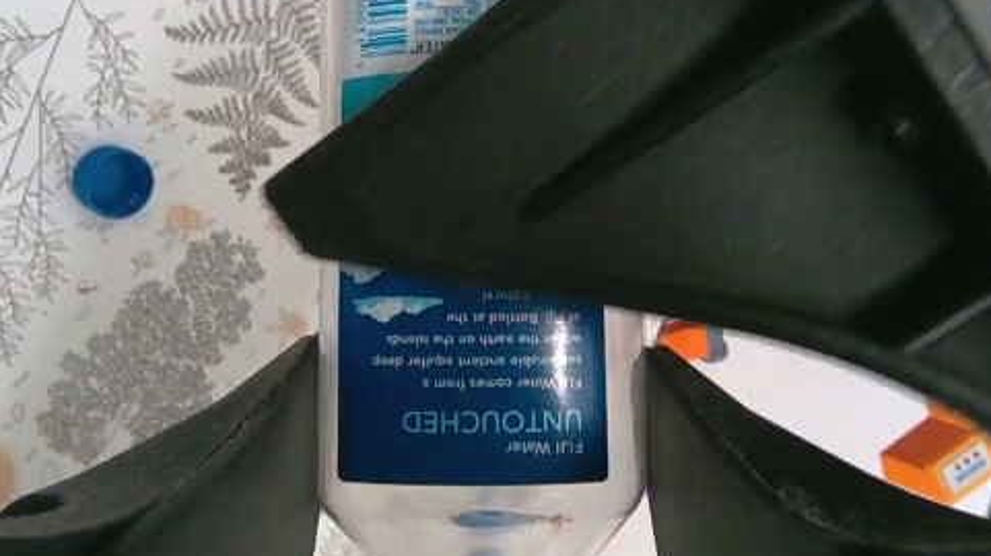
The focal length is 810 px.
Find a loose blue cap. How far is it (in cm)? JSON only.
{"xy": [110, 178], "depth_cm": 35.0}
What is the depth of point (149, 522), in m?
0.067
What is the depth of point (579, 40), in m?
0.101
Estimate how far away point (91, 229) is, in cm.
35.3
